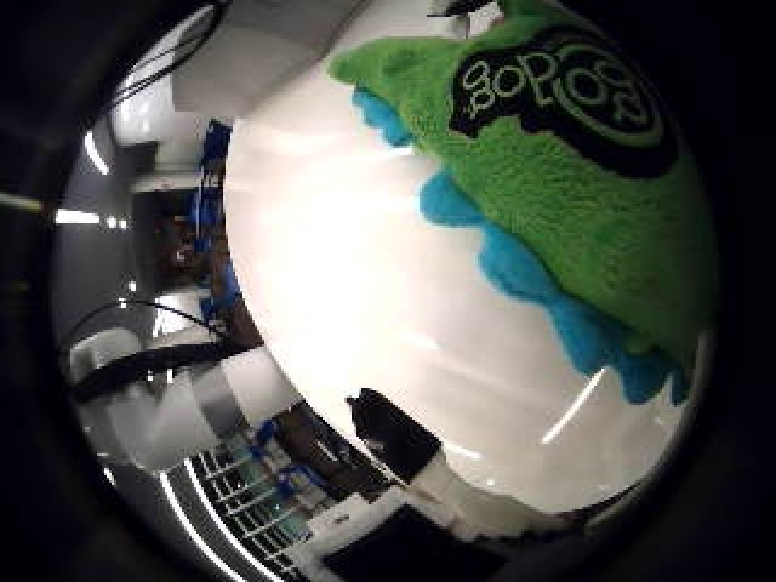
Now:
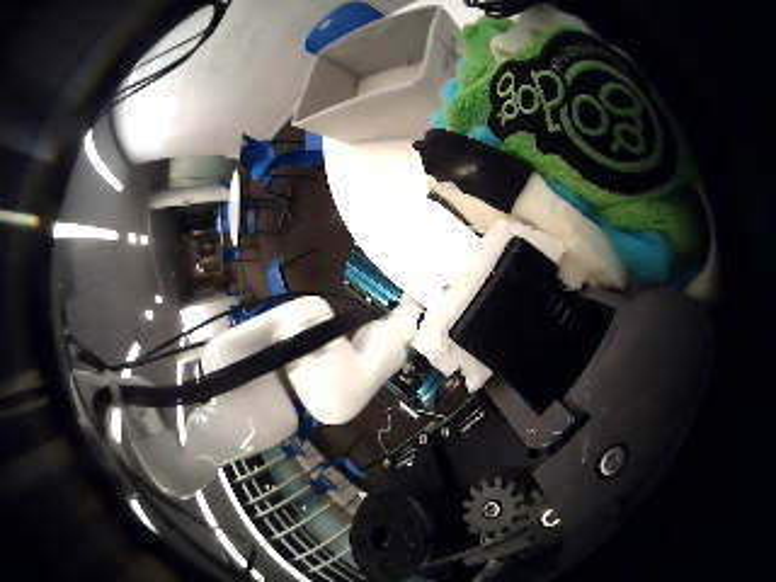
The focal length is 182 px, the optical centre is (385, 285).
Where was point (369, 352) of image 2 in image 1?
[169, 417]
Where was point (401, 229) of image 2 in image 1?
[246, 229]
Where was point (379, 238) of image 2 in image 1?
[236, 244]
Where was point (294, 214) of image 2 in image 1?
hidden
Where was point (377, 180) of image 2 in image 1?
[243, 160]
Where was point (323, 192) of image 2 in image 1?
hidden
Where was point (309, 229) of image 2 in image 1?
hidden
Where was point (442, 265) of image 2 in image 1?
[275, 299]
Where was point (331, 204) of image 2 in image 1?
hidden
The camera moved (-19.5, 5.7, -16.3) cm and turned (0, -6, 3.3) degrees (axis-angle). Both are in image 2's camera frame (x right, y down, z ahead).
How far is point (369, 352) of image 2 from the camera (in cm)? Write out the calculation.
In image 1: (169, 417)
Lens distortion: too large to triangulate
Estimated depth ≈ 26.1 cm
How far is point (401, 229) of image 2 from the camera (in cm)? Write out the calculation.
In image 1: (246, 229)
Lens distortion: too large to triangulate
Estimated depth ≈ 37.4 cm
